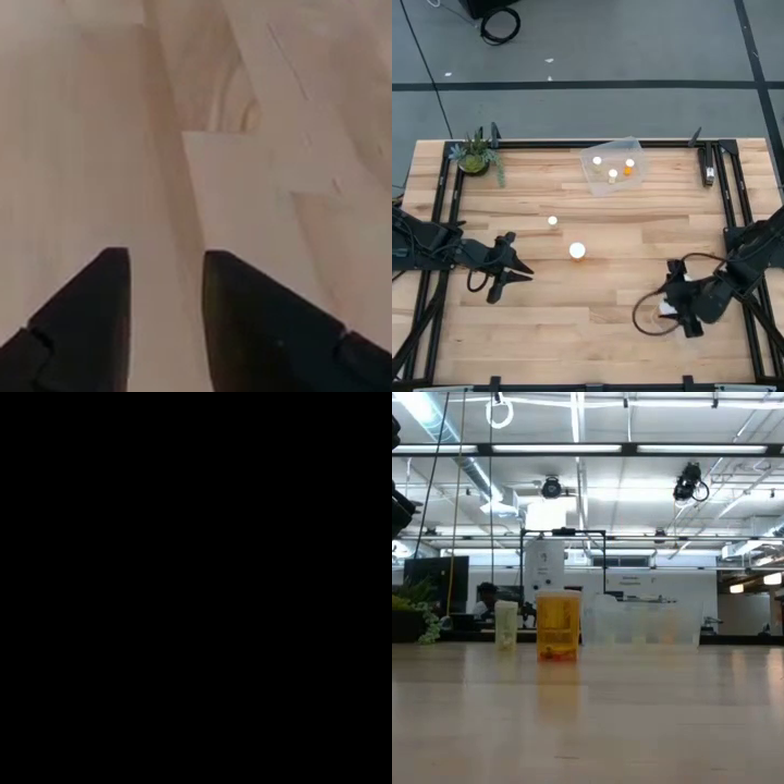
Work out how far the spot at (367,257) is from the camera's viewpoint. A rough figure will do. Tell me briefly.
Roughly 29 centimetres from the viewpoint.

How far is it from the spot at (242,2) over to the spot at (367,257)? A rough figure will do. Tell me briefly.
About 18 centimetres, straight-line.

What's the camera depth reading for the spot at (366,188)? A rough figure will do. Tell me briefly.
I'd say 32 centimetres.

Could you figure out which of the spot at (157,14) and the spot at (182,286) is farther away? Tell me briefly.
I think the spot at (157,14).

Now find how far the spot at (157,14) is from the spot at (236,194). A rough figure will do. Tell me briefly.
The distance is about 13 centimetres.

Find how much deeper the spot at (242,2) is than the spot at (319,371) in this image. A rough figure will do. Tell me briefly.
32 centimetres.

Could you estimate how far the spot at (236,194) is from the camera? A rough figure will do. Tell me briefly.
It's about 29 centimetres away.

